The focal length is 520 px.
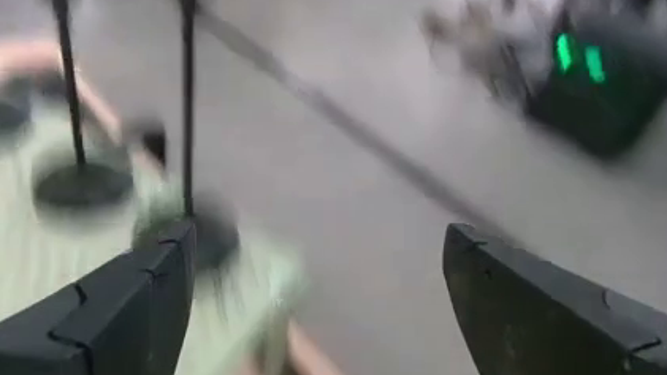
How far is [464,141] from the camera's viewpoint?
244.8 cm

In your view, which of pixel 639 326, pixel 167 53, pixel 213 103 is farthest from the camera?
pixel 167 53

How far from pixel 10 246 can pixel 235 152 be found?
172.3 cm

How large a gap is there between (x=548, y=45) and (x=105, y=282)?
3503mm

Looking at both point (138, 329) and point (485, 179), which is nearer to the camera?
point (138, 329)

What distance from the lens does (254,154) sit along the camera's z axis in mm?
2016

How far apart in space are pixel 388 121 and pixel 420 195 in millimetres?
501

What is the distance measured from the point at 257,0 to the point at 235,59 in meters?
0.794

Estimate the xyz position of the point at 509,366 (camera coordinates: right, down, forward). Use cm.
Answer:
(2.8, 2.9, 8.8)

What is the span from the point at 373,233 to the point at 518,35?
1.984 m

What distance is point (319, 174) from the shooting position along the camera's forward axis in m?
2.022

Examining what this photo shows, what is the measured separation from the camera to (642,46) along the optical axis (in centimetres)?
230.1

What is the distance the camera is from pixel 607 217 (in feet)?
7.398

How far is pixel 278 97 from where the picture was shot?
2362mm

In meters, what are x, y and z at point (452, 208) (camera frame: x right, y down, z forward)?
(0.450, 0.076, 2.059)

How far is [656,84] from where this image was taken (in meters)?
2.296

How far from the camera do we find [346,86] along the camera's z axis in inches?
101.51

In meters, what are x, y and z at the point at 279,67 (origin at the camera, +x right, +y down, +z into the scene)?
(-0.277, -0.613, 2.567)

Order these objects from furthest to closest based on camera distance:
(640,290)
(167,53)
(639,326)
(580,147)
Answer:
(580,147) > (167,53) > (640,290) > (639,326)

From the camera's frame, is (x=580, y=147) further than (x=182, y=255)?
Yes

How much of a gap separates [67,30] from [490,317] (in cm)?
26.6

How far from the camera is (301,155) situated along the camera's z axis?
2080mm

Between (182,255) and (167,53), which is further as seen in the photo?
(167,53)
